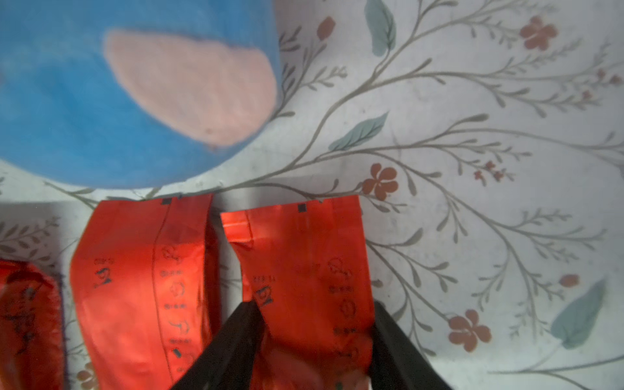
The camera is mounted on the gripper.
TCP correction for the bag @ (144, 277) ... 0.07m to the left; 0.02m up.
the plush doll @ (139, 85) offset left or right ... 0.03m to the left.
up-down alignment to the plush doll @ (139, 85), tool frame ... 0.09m up.
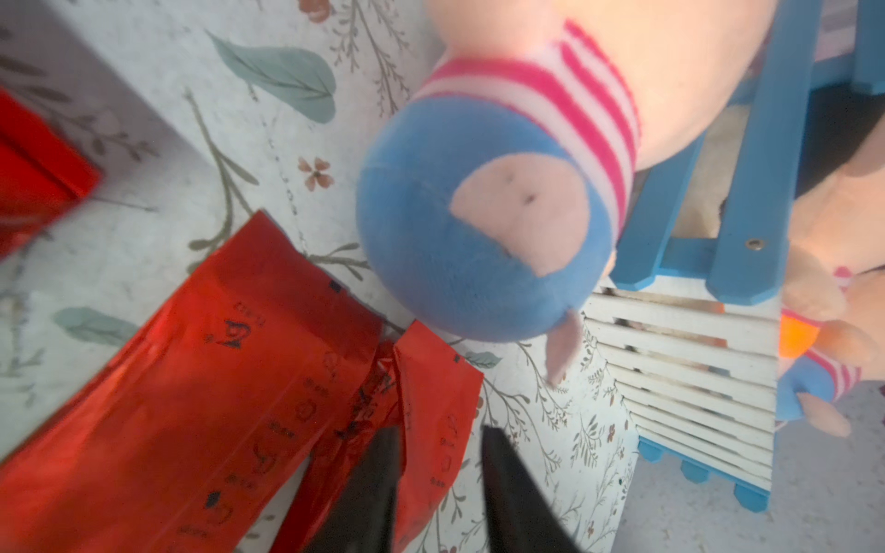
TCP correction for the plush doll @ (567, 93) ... 0.03m to the right; 0.09m up.
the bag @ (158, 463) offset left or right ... 0.07m to the left.
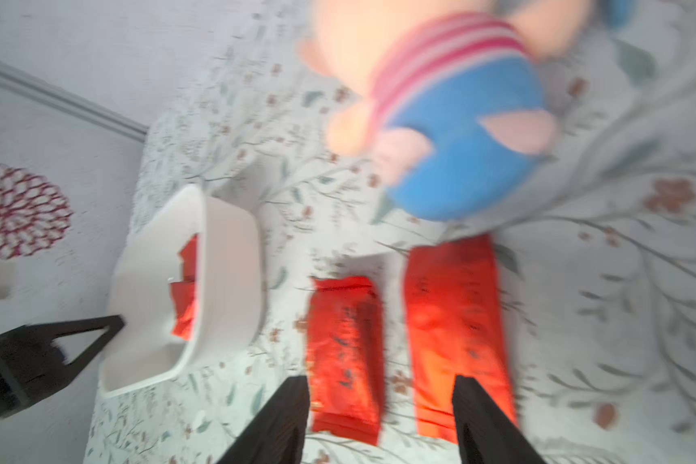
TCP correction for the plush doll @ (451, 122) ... 0.03m to the right; 0.08m up.
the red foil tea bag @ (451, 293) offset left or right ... 0.04m to the right.
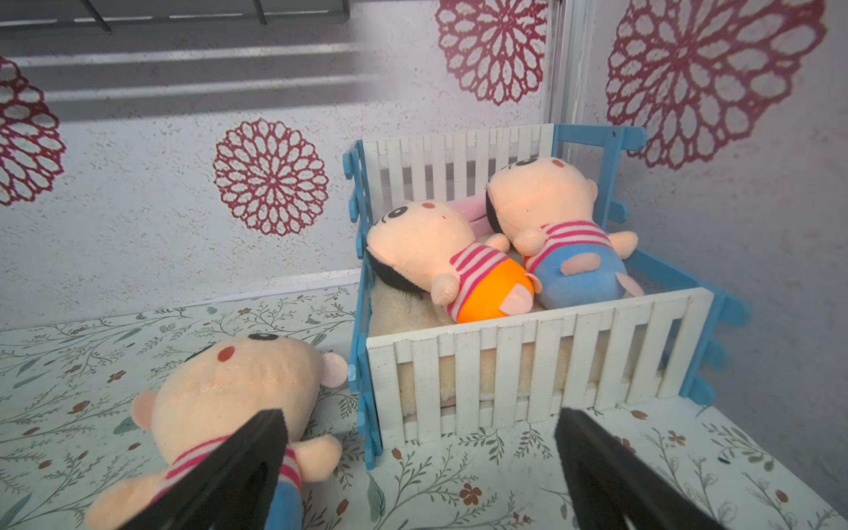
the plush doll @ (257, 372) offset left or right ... 0.12m to the left.
